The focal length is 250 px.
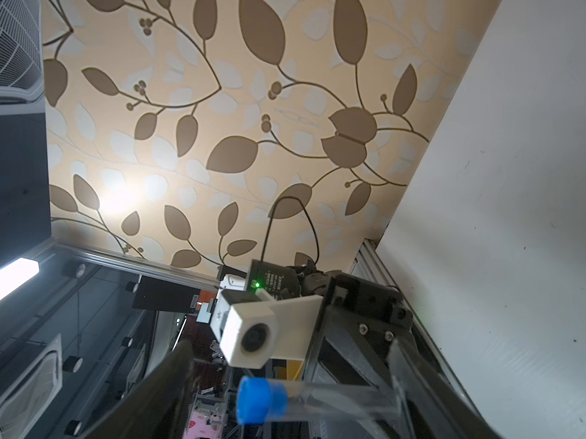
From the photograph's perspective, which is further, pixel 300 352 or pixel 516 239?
pixel 516 239

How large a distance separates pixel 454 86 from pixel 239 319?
731mm

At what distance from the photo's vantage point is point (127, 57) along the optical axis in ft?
1.830

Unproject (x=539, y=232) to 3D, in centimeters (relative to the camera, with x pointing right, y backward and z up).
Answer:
(32.9, -33.9, -1.7)

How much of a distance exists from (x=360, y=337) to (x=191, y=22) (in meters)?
0.664

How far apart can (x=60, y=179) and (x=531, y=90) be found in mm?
1086

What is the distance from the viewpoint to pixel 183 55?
0.561m

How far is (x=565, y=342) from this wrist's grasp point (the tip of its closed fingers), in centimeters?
37.8

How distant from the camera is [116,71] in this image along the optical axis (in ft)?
1.867

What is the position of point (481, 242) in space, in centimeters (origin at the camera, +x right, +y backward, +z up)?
(30.9, -41.5, -3.5)

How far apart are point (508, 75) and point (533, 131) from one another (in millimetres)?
128

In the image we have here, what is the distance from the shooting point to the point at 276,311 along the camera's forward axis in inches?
7.44

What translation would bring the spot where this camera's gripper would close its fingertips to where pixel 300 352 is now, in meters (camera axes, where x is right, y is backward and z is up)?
(0.009, -0.114, -0.055)

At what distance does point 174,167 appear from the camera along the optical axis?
2.233ft

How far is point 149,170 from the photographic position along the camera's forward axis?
68.3 centimetres

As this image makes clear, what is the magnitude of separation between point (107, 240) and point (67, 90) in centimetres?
41.6

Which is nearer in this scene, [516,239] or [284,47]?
[516,239]

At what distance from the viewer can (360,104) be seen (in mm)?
630

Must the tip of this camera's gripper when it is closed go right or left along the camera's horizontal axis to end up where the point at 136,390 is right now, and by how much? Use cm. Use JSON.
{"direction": "left", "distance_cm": 4.2}

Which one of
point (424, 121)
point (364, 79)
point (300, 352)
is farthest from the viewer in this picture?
point (424, 121)

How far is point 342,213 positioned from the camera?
2.515 ft

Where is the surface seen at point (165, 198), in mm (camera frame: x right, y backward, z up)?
(-382, -725, 59)

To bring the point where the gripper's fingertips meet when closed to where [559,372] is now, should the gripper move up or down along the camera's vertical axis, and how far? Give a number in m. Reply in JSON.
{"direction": "down", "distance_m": 0.115}

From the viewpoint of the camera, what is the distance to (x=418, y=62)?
1.954 feet

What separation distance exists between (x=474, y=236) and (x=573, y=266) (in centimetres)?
13.2

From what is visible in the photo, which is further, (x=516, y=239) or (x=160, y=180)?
(x=160, y=180)

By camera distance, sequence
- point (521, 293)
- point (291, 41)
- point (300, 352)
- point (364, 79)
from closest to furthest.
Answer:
point (300, 352) → point (521, 293) → point (291, 41) → point (364, 79)
